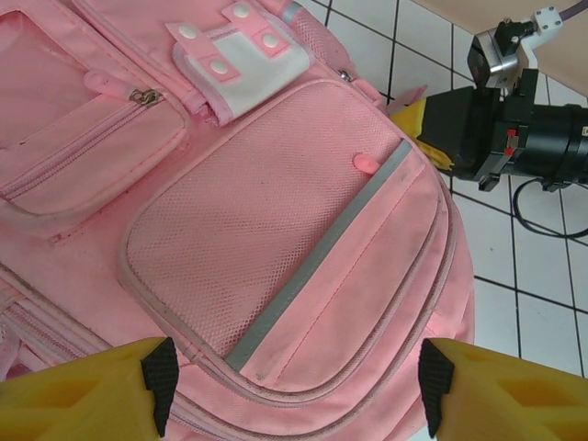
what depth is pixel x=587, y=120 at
10.2 inches.
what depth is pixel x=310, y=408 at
7.7 inches.
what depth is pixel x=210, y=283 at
7.6 inches.
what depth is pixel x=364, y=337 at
8.4 inches.
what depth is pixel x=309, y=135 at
10.0 inches.
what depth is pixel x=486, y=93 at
11.2 inches.
